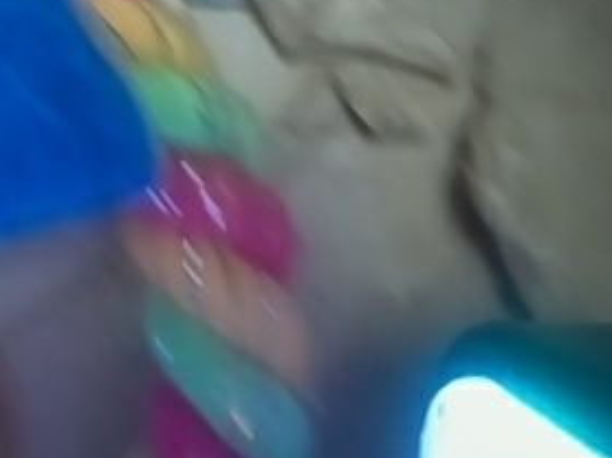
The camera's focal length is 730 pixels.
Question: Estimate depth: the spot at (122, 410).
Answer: 8.5 cm, roughly.

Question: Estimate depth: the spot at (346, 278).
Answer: 9.2 cm, roughly.

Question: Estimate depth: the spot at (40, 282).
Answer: 8.1 cm, roughly.

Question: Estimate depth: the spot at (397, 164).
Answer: 9.3 cm, roughly.

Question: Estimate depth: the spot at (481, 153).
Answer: 9.6 cm, roughly.

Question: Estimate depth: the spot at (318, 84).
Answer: 8.9 cm, roughly.

